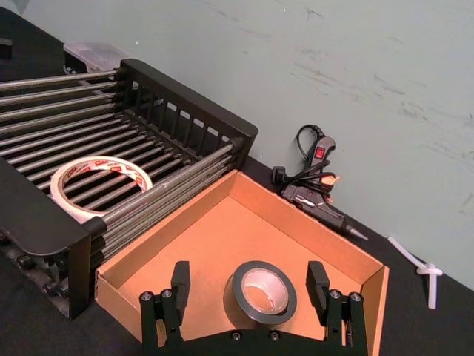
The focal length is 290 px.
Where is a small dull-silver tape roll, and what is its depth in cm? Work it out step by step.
Location: (261, 293)
Opposite edges: (224, 295), (295, 295)
Size in pixels = 295 − 224 = 71 px
Actual size ≈ 6.1 cm
Depth = focal length × actual size / size in pixels = 290 × 6.1 / 71 = 24.9 cm
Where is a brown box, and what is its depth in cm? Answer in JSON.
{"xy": [238, 222], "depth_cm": 34.2}
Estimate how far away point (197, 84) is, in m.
0.474
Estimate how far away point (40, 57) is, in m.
0.519
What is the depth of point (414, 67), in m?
0.317
